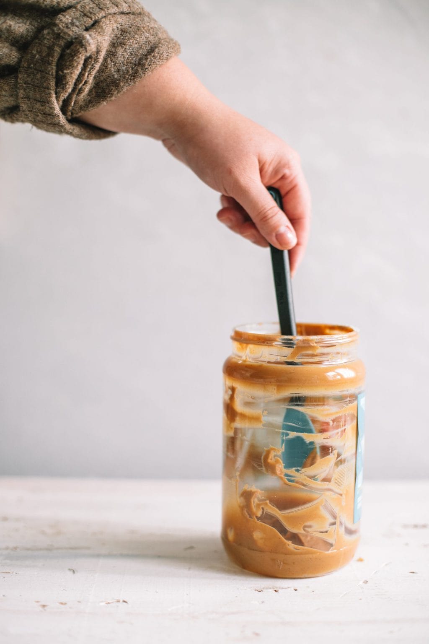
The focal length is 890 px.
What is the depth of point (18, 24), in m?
0.57
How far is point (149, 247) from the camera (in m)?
0.81
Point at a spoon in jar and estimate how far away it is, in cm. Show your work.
Pixel: (288, 328)
Edges: (275, 189), (290, 478)
Size in the image = sqrt((290 - 275)^2 + (478 - 189)^2) = 289 px
Physical size: about 19.2 cm
Distance from the camera = focal length * physical size / size in the image = 890 * 19.2 / 289 = 59.1 cm
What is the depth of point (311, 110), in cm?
79.5
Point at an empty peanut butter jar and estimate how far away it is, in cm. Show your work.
Pixel: (293, 449)
Edges: (289, 576), (297, 325)
Size in the image = sqrt((297 - 289)^2 + (576 - 325)^2) = 251 px
Physical size: about 16.9 cm
Distance from the camera = focal length * physical size / size in the image = 890 * 16.9 / 251 = 59.9 cm
